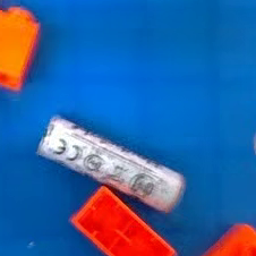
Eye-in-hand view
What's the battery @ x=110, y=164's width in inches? 0.5 inches
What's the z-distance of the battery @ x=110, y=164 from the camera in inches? 5.6 inches
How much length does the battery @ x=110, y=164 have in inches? 1.9 inches
